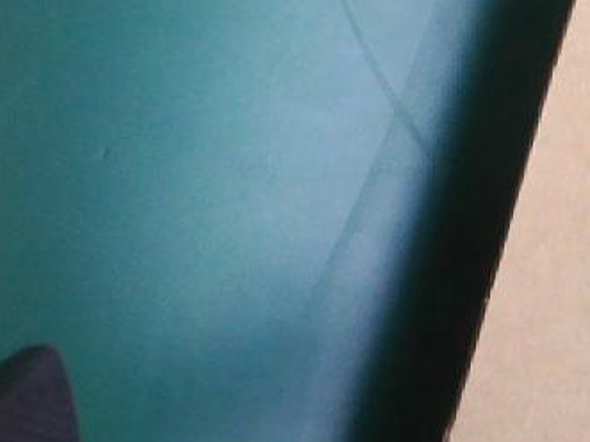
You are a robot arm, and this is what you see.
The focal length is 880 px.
Operator: I want to know how far the point at (273, 129) is from the camera.
[A] 11cm [B] 32cm [C] 22cm [D] 16cm
Robot: [C] 22cm
Operator: The point at (252, 405): less than 40cm from camera?
[A] No [B] Yes
Robot: [B] Yes
Operator: How far is the point at (191, 385) from where the picture was taken?
[A] 43cm [B] 21cm
Robot: [B] 21cm
